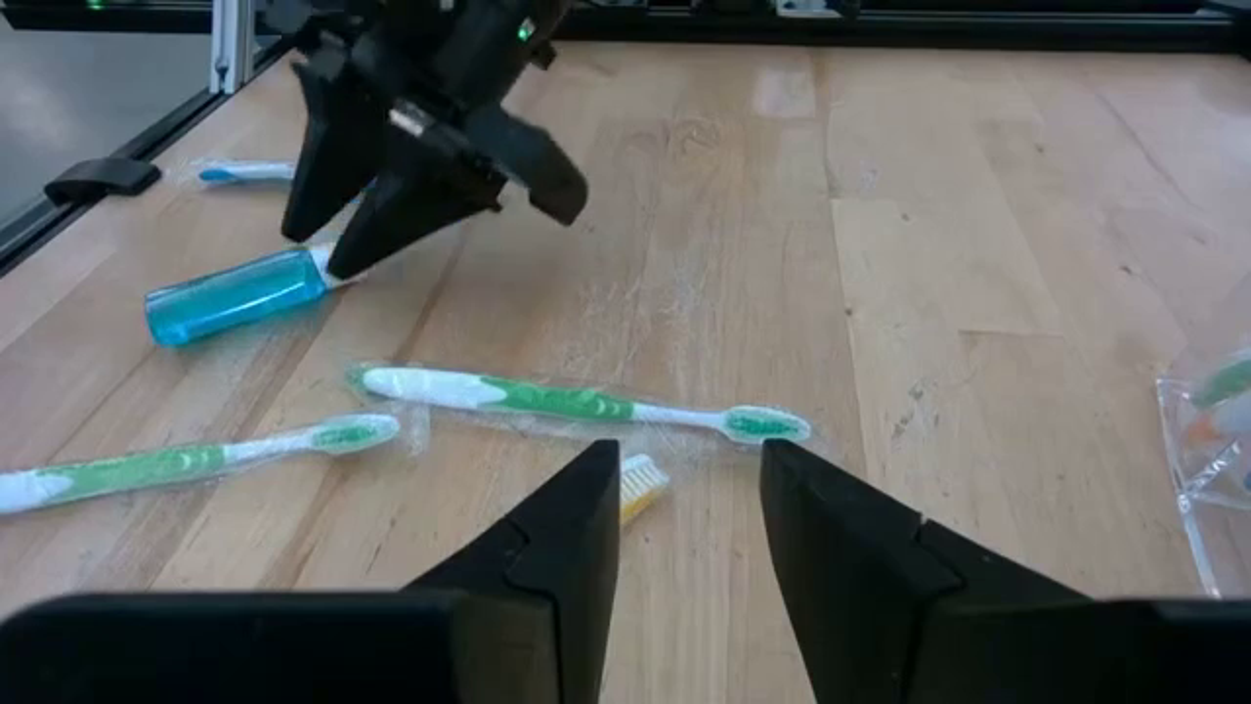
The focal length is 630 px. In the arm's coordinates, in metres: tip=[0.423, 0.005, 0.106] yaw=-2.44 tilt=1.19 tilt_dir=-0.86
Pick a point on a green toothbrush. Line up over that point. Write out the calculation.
Green toothbrush: pixel (589, 403)
Spot straight below the gripper: (677, 687)
Offset right in the picture ≈ -0.029 m
Offset up in the picture ≈ 0.099 m
Picture right, in the arm's axes = (cos(yaw), sin(yaw)) = (cos(-2.44), sin(-2.44)) = (-0.764, -0.645)
Picture up, in the arm's axes = (-sin(yaw), cos(yaw)) = (0.645, -0.764)
Move = offset right * picture right + offset up * picture up = -0.029 * (-0.764, -0.645) + 0.099 * (0.645, -0.764) = (0.086, -0.057) m
New position = tip + move = (0.423, 0.005) + (0.086, -0.057) = (0.509, -0.052) m
Length of the move = sqrt(0.086^2 + (-0.057)^2) = 0.103 m
Lined up before the move (within 0.02 m)? 0.103 >= 0.02, so no
